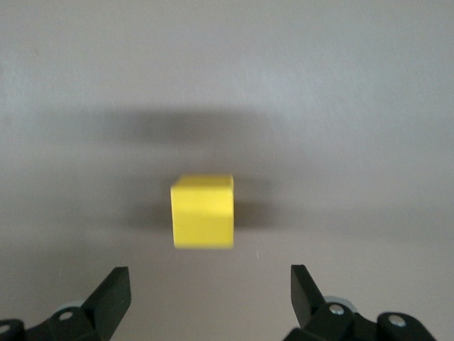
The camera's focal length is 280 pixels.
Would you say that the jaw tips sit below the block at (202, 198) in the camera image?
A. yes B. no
A

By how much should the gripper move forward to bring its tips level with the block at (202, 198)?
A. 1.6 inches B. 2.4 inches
B

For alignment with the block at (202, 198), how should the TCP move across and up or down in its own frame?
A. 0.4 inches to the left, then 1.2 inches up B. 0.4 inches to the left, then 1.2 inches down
A

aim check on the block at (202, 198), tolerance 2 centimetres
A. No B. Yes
A

